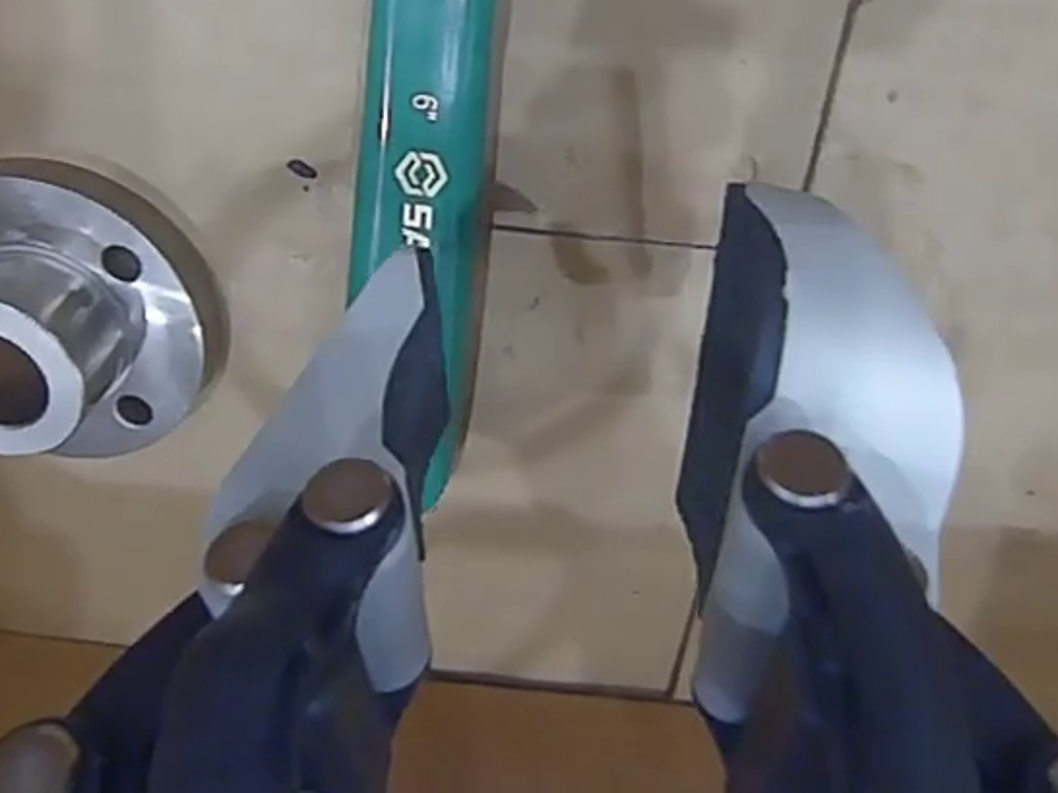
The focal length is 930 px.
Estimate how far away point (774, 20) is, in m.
0.136
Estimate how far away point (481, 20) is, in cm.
13.3
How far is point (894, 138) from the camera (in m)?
0.143
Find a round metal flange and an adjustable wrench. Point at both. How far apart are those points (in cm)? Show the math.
Round metal flange: pixel (45, 342), depth: about 14.3 cm
Adjustable wrench: pixel (436, 53), depth: about 13.3 cm
Gap in the image plane: about 7.5 cm
Depth gap = 14.3 - 13.3 = 1.0 cm
Total distance = sqrt(gap in the image plane^2 + depth gap^2) = sqrt(7.5^2 + 1.0^2) = 7.6 cm
